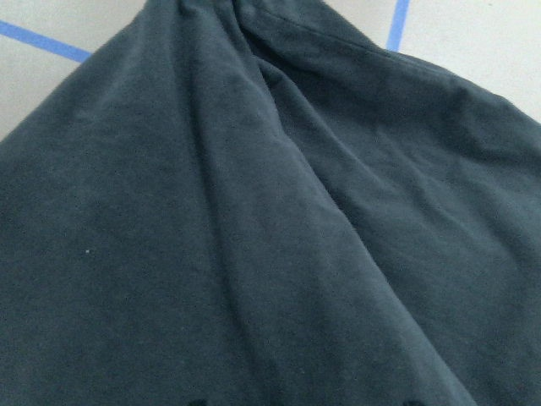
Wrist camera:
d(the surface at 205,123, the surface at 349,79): 9.6 cm
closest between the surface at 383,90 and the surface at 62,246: The surface at 62,246
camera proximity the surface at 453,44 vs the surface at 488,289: The surface at 488,289
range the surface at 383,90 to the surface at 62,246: 20.2 cm
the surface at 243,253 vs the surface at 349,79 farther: The surface at 349,79
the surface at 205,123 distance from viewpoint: 21.3 cm
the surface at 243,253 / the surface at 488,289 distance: 14.1 cm
